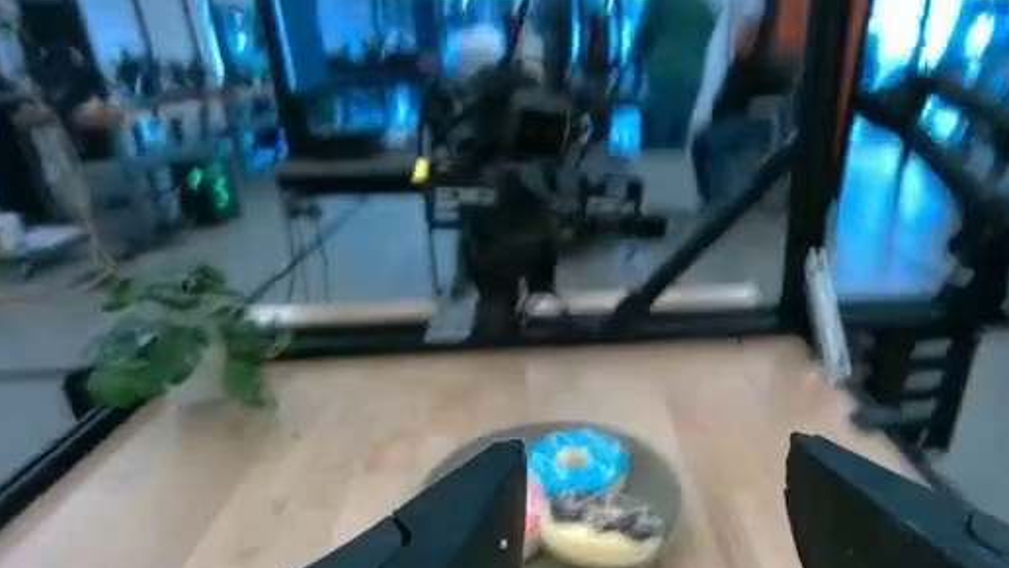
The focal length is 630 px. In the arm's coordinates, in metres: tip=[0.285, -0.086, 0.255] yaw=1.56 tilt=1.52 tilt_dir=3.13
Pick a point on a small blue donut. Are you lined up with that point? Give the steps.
Small blue donut: at (576, 459)
Where the gripper would land if lowered straight down: below the image
Error right in the image ≈ -0.025 m
Error up in the image ≈ 0.330 m
Image right, in the arm's axes = (cos(yaw), sin(yaw)) = (cos(1.56), sin(1.56)) = (0.011, 1.000)
Image up, in the arm's axes = (-sin(yaw), cos(yaw)) = (-1.000, 0.011)
Move = error right × image right + error up × image up = -0.025 × (0.011, 1.000) + 0.330 × (-1.000, 0.011) = (-0.330, -0.021) m
New position = tip + move = (0.285, -0.086) + (-0.330, -0.021) = (-0.045, -0.107) m
Length of the move = √((-0.330)² + (-0.021)²) = 0.331 m
Lined up (within 0.02 m)? 0.331 ≥ 0.02, so no
